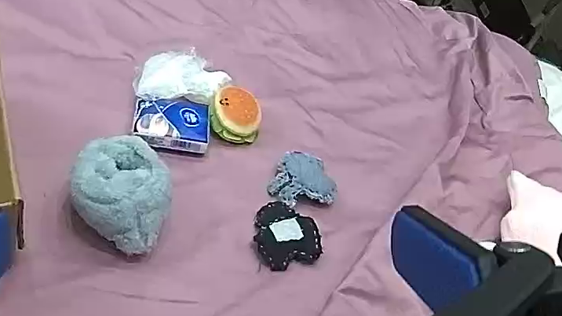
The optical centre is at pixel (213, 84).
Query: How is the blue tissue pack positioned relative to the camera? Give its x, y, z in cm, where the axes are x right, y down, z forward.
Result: (-2.5, 5.1, 56.7)
